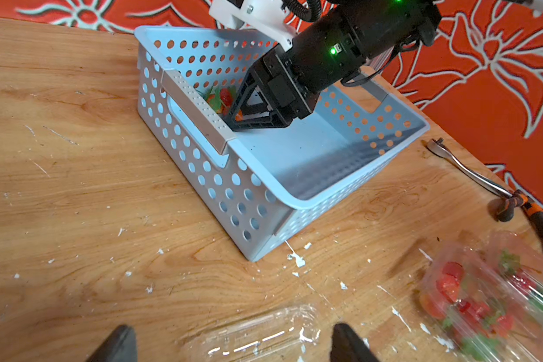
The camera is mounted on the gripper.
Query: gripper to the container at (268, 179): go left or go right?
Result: Right.
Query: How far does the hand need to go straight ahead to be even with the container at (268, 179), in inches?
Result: 4.0 inches.
